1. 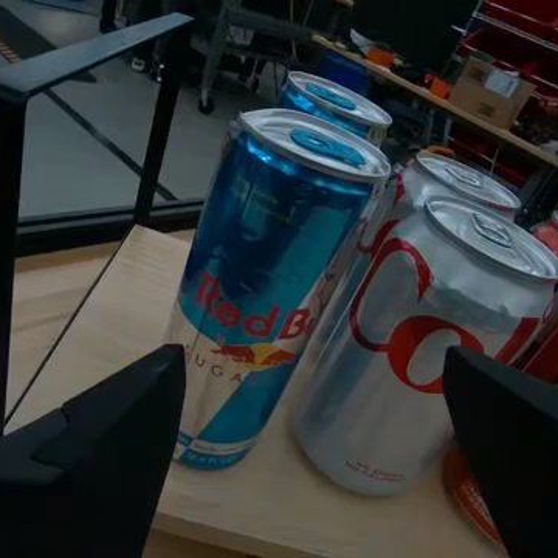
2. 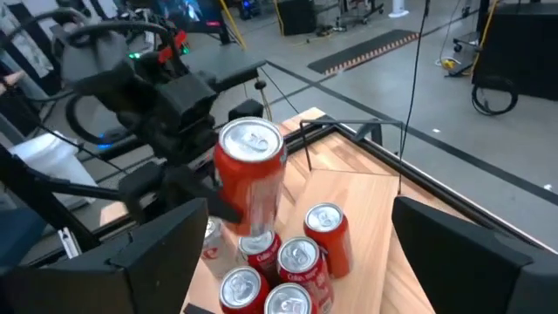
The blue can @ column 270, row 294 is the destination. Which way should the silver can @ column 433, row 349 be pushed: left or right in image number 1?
Left.
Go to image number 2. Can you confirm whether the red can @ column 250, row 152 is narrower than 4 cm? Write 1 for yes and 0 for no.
0
